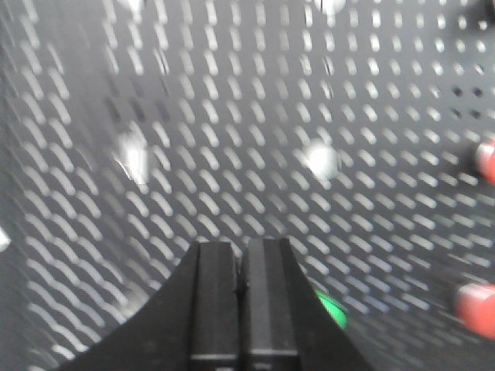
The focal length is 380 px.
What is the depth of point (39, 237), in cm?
26.7
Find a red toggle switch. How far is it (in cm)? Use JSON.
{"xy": [485, 154], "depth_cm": 27.6}
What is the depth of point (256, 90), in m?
0.268
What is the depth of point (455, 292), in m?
0.312
